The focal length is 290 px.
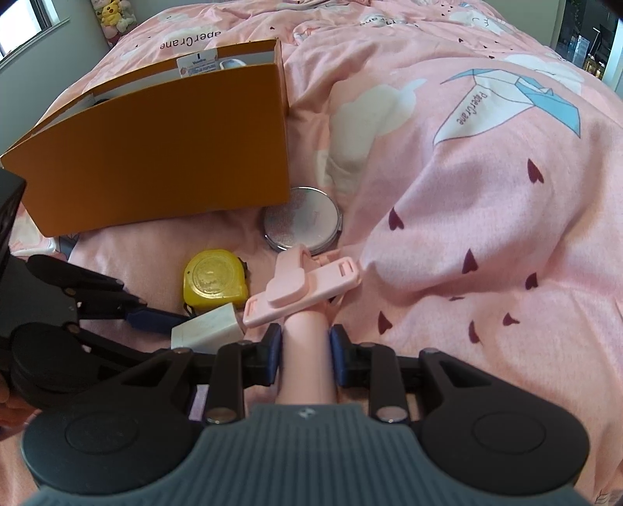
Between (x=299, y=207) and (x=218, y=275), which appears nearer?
(x=218, y=275)

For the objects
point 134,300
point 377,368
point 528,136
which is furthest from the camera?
point 134,300

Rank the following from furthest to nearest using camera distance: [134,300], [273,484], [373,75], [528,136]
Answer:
[373,75]
[134,300]
[528,136]
[273,484]

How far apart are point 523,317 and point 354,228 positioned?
148 millimetres

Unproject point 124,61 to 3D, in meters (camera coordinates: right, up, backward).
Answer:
(-0.520, 0.568, -0.551)

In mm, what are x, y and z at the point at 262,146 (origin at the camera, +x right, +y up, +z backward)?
(-33, 82, -195)

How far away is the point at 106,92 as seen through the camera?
29.7 centimetres

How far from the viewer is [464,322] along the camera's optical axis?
118 mm

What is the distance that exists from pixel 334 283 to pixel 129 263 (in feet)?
0.598

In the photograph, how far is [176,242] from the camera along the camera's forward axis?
23.8 cm

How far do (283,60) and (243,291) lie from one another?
0.377 metres

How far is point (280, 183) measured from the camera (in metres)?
0.222

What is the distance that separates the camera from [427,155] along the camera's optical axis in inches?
6.12

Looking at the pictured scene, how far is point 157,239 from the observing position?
232 millimetres

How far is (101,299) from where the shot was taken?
0.519ft

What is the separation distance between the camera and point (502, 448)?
3.8 cm

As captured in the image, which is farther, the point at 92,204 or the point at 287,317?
the point at 92,204

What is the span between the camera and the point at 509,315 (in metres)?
0.127

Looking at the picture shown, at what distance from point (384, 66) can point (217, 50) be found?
21.4 centimetres

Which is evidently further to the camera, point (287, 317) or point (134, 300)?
point (134, 300)

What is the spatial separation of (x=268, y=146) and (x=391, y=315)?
0.142 meters

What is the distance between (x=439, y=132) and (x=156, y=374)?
0.598ft

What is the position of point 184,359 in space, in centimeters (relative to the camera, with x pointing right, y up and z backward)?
(-3.9, -3.1, -8.2)
